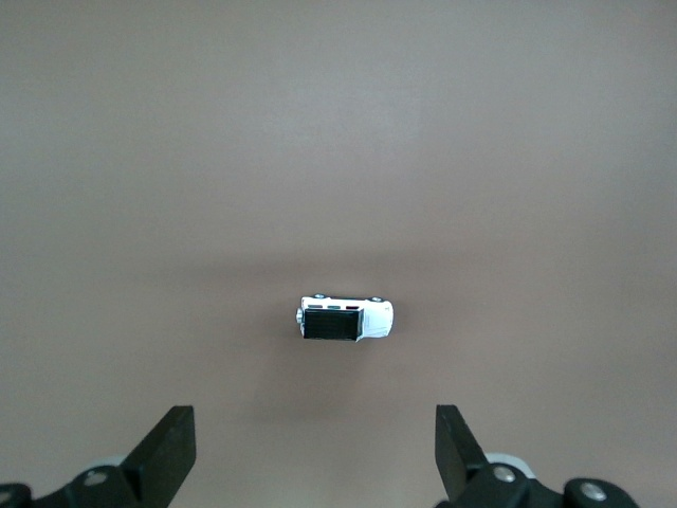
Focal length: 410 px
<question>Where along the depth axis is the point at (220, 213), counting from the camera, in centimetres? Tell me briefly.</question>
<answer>Measured from the camera, the point at (220, 213) is 55.0cm away.</answer>
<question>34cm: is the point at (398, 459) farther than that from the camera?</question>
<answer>yep</answer>
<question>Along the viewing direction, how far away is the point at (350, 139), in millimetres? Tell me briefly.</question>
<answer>From the viewpoint of this photo, the point at (350, 139) is 536mm away.</answer>
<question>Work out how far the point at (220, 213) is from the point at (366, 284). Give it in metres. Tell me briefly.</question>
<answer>The actual distance between the point at (220, 213) and the point at (366, 284) is close to 0.221m.</answer>
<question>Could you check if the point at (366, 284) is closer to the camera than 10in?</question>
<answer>nope</answer>
